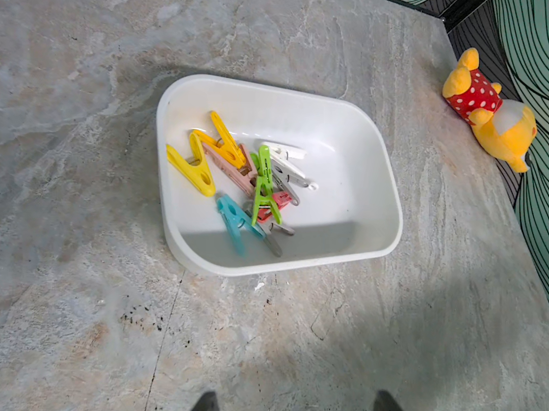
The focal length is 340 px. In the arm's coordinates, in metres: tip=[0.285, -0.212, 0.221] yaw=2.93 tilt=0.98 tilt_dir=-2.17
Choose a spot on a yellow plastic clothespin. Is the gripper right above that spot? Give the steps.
Yellow plastic clothespin: at (227, 148)
Spot straight below the gripper: (159, 379)
Error right in the picture ≈ 0.033 m
Error up in the picture ≈ 0.199 m
Picture right, in the arm's axes = (cos(yaw), sin(yaw)) = (cos(2.93), sin(2.93)) = (-0.978, 0.210)
Picture up, in the arm's axes = (-sin(yaw), cos(yaw)) = (-0.210, -0.978)
Move = error right × picture right + error up × picture up = 0.033 × (-0.978, 0.210) + 0.199 × (-0.210, -0.978) = (-0.074, -0.188) m
Goal = tip + move = (0.285, -0.212) + (-0.074, -0.188) = (0.211, -0.400) m
Length of the move = √((-0.074)² + (-0.188)²) = 0.202 m
Lined up (within 0.02 m)? 0.202 ≥ 0.02, so no
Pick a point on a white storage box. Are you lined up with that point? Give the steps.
White storage box: at (345, 218)
Spot straight below the gripper: (159, 379)
Error right in the picture ≈ 0.189 m
Error up in the picture ≈ 0.161 m
Picture right, in the arm's axes = (cos(yaw), sin(yaw)) = (cos(2.93), sin(2.93)) = (-0.978, 0.210)
Picture up, in the arm's axes = (-sin(yaw), cos(yaw)) = (-0.210, -0.978)
Move = error right × picture right + error up × picture up = 0.189 × (-0.978, 0.210) + 0.161 × (-0.210, -0.978) = (-0.219, -0.118) m
Goal = tip + move = (0.285, -0.212) + (-0.219, -0.118) = (0.066, -0.330) m
Length of the move = √((-0.219)² + (-0.118)²) = 0.249 m
Lined up (within 0.02 m)? 0.249 ≥ 0.02, so no
